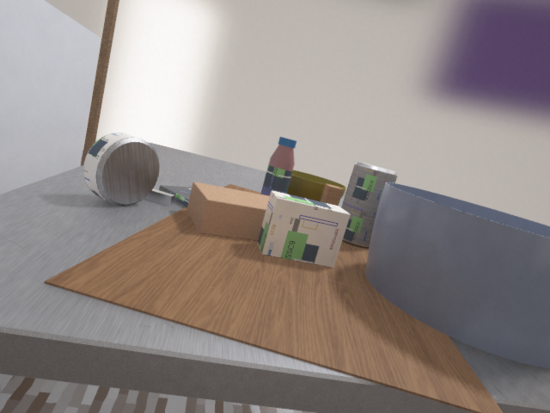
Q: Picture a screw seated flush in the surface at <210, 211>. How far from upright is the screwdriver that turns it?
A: 90 deg
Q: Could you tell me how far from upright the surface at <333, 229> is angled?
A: 0 deg
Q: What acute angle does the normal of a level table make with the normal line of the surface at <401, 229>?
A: 86 deg
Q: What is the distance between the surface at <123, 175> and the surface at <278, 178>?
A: 27 centimetres
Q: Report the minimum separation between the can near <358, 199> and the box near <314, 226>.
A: 10 centimetres
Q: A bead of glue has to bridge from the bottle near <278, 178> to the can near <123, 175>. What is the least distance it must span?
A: 21 centimetres
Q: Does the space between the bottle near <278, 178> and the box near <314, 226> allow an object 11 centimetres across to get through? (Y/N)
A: Y
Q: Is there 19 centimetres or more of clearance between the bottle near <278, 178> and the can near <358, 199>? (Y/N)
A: N
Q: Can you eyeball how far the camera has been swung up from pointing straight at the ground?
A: 79 deg
